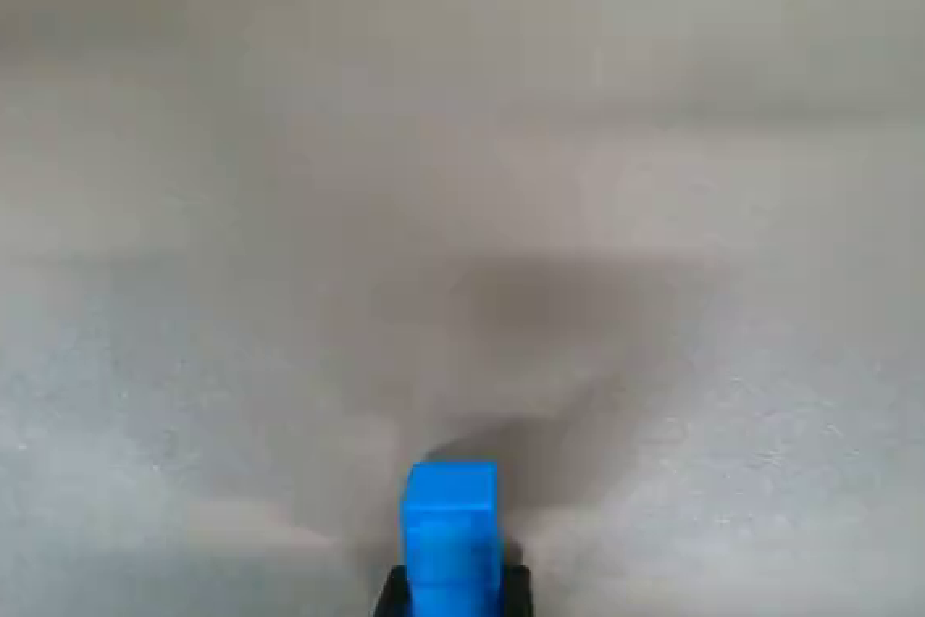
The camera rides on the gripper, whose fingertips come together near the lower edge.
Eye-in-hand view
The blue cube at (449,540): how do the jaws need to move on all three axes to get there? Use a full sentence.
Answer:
It needs 0.2 cm to the left, 2.4 cm up and 2.5 cm back.
